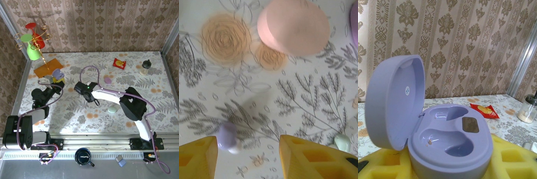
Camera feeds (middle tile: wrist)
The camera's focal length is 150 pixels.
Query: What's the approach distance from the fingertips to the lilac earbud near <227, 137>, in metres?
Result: 0.027 metres
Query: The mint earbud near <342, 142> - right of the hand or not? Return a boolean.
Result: true
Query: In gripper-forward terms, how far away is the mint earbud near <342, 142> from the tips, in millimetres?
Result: 46 millimetres
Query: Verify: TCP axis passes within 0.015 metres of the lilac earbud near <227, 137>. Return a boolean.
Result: false
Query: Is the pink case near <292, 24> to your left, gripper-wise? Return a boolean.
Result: false
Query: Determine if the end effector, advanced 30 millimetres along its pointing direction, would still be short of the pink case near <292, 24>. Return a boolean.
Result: true
